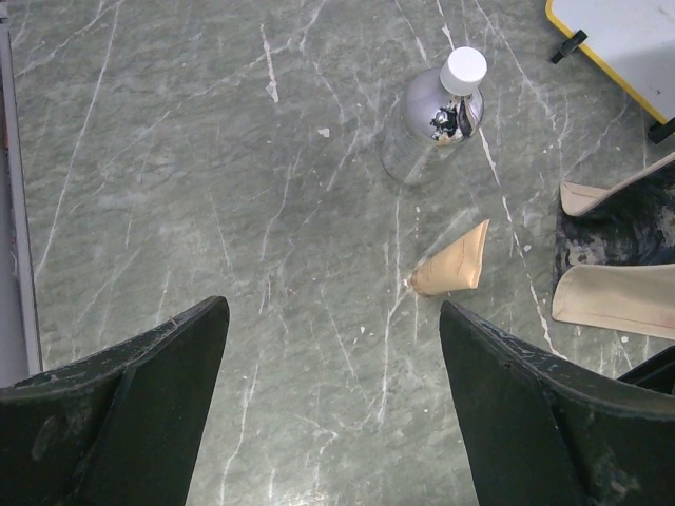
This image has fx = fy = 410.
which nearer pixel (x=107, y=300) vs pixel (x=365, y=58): pixel (x=107, y=300)
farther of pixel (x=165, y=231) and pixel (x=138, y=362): pixel (x=165, y=231)
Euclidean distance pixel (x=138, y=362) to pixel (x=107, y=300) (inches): 14.6
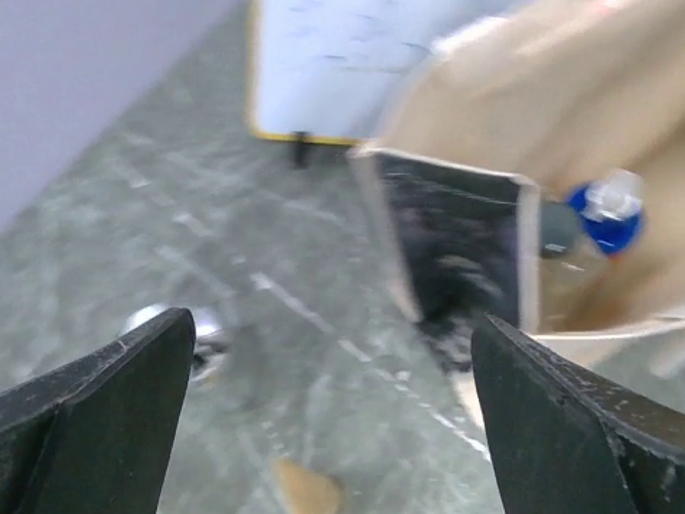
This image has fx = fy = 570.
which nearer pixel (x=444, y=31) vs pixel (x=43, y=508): pixel (x=43, y=508)
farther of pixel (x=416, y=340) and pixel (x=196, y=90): pixel (x=196, y=90)
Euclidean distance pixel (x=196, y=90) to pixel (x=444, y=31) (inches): 11.7
